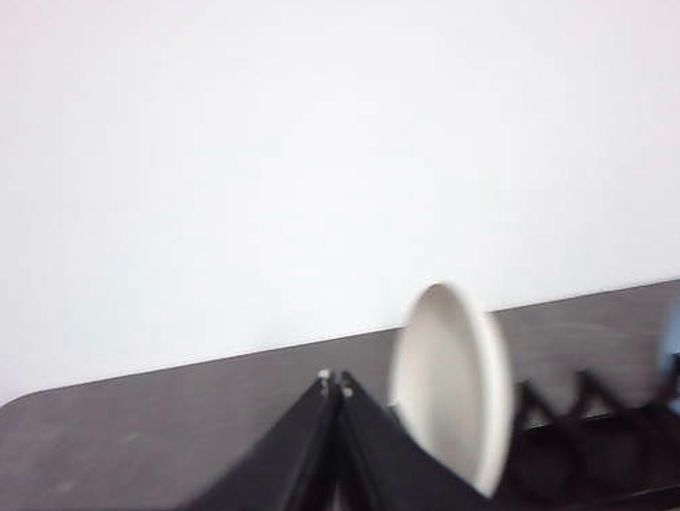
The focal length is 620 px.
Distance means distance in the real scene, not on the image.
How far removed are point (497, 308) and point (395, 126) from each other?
0.299m

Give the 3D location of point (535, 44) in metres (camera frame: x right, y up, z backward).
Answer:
(0.240, 0.258, -0.770)

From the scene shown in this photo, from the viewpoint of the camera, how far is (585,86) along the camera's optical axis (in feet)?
2.613

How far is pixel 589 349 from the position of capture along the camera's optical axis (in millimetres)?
742

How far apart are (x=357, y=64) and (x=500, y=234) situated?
0.296m

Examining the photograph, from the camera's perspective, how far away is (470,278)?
0.852 m

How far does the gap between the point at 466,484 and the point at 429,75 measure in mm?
723

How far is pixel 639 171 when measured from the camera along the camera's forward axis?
0.845 metres

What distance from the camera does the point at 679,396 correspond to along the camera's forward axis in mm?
584

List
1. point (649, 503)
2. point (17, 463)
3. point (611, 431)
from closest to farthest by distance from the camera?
point (649, 503)
point (611, 431)
point (17, 463)

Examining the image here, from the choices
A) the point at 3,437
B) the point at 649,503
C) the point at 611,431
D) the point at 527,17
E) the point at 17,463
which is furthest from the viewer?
the point at 527,17

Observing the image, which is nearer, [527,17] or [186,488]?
[186,488]

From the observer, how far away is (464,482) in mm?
87

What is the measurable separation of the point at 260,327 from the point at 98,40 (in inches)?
15.39

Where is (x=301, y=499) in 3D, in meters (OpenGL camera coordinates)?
(-0.005, -0.034, -0.086)

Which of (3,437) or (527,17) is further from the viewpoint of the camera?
(527,17)

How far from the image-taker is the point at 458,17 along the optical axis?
74.4cm

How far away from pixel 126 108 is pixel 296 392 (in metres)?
0.381

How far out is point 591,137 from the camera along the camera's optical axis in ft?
2.686

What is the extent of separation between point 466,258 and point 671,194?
0.299 meters

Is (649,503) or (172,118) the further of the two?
(172,118)

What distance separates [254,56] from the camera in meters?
0.718

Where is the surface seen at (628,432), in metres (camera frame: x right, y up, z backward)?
(0.271, -0.166, -0.584)
